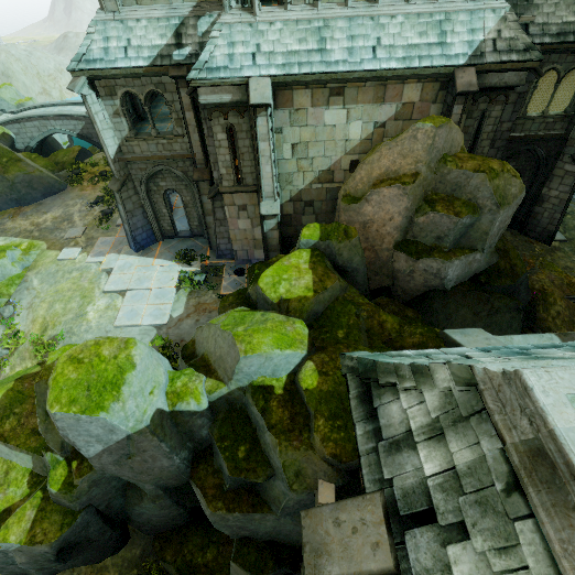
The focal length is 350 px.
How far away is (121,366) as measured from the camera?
819cm

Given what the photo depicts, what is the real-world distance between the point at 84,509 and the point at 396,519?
929 centimetres

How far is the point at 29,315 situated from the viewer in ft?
55.2

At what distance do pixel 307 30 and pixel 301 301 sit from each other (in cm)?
897

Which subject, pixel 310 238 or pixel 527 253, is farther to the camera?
pixel 527 253

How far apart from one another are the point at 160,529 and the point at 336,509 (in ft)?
34.7

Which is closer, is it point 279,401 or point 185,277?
point 279,401

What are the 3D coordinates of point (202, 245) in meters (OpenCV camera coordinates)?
(-4.61, -2.30, 19.12)

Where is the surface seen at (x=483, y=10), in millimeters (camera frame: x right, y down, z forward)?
(6447, -9119, 11469)

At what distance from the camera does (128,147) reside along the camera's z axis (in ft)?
51.6

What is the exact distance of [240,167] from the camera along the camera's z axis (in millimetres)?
14335

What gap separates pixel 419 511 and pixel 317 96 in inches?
502

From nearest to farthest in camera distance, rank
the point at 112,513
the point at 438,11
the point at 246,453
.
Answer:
the point at 246,453 → the point at 112,513 → the point at 438,11

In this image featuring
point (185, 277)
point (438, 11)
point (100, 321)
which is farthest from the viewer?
point (185, 277)

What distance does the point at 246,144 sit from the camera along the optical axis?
13686 mm

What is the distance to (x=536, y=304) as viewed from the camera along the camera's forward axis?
16.1m

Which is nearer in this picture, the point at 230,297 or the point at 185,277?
the point at 230,297

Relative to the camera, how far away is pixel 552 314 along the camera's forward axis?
16.0 metres

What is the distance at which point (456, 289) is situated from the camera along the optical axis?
41.5 ft

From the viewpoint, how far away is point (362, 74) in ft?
38.6

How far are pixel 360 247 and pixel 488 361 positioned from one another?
8200mm

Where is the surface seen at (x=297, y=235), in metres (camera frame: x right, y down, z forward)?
(0.52, -2.49, 16.75)

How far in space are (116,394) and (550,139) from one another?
20.1m
